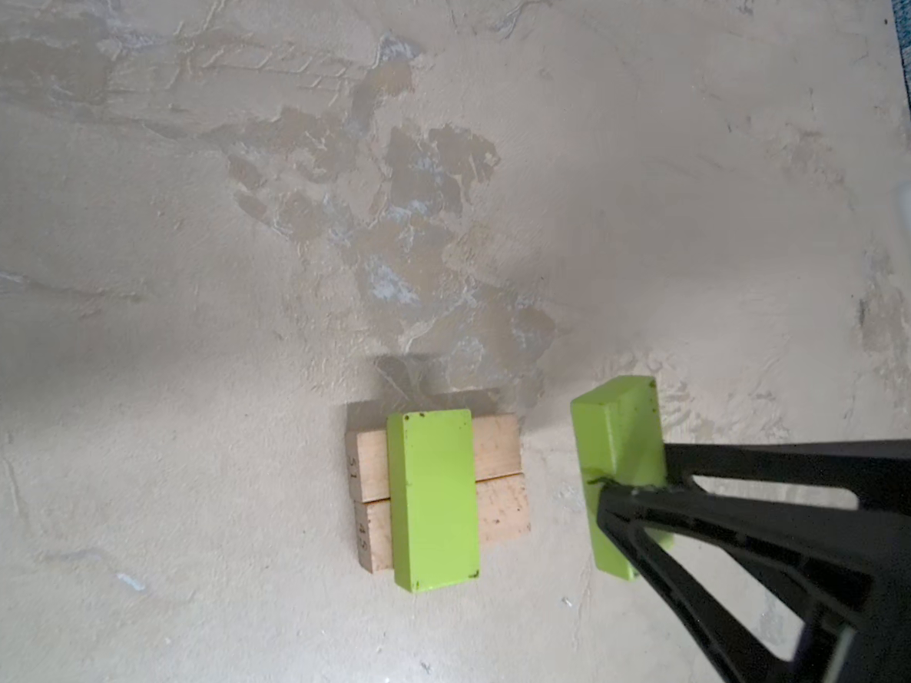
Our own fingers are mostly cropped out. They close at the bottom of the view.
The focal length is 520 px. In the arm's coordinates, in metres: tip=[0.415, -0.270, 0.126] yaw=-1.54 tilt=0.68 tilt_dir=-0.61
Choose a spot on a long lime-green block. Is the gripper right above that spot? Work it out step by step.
Long lime-green block: pixel (615, 416)
Going straight down, the gripper lands at: (281, 545)
Gap right in the picture ~ 0.091 m
Gap up in the picture ~ 0.044 m
Picture right, in the arm's axes = (cos(yaw), sin(yaw)) = (cos(-1.54), sin(-1.54)) = (0.031, -1.000)
Picture up, in the arm's axes = (-sin(yaw), cos(yaw)) = (1.000, 0.031)
Move = gap right * picture right + gap up * picture up = 0.091 * (0.031, -1.000) + 0.044 * (1.000, 0.031) = (0.047, -0.090) m
Goal = tip + move = (0.415, -0.270) + (0.047, -0.090) = (0.462, -0.360) m
Length of the move = sqrt(0.047**2 + (-0.090)**2) = 0.102 m
Lined up (within 0.02 m)? 0.102 >= 0.02, so no
